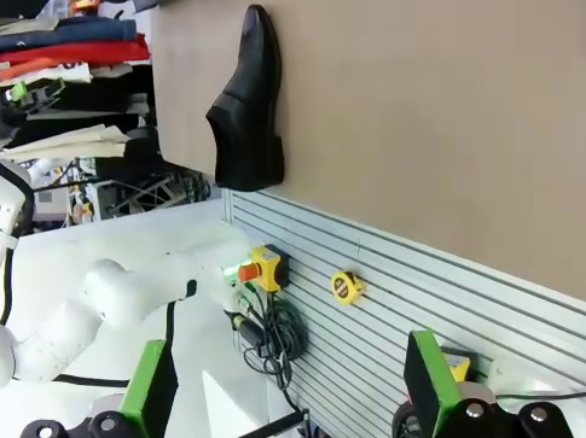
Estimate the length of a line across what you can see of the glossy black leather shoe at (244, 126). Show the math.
Physical size ≈ 23.3 cm
Endpoints: (242, 33), (246, 191)
Size in pixels = √((246 − 242)² + (191 − 33)²) = 158 px
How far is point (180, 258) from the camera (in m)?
1.003
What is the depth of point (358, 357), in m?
0.812
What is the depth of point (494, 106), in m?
0.349
